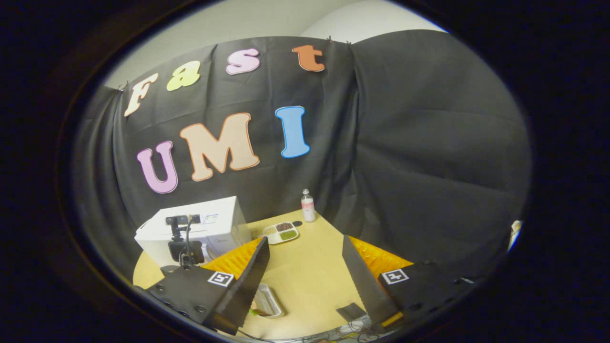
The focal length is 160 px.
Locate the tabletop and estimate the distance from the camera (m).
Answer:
(305, 267), 0.462 m

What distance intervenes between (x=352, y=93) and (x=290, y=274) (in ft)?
3.79

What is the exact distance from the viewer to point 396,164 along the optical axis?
0.71 m

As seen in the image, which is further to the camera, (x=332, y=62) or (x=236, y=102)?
(x=332, y=62)

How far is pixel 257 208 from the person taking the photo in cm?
80.4

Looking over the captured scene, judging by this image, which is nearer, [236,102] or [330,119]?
[236,102]

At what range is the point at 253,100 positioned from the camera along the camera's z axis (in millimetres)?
664

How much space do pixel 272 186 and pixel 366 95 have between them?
0.85 meters

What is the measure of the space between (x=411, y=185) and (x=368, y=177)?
12.32 inches

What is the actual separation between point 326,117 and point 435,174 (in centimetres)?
68.6

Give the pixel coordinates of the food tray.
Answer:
(267, 300)

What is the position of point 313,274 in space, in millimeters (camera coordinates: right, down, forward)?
(27, 384, 420)

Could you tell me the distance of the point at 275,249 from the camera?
0.58m

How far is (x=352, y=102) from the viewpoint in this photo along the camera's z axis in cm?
86.6

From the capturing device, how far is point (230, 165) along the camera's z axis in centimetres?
69.6

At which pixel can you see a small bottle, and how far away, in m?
[308,206], 0.733 m

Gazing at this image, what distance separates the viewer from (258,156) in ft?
2.46

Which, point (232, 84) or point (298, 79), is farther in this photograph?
point (298, 79)

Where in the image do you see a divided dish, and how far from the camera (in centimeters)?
[281, 232], 68.1 centimeters

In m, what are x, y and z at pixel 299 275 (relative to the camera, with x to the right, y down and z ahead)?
(-0.020, 0.390, 0.424)

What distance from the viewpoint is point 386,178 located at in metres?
0.78
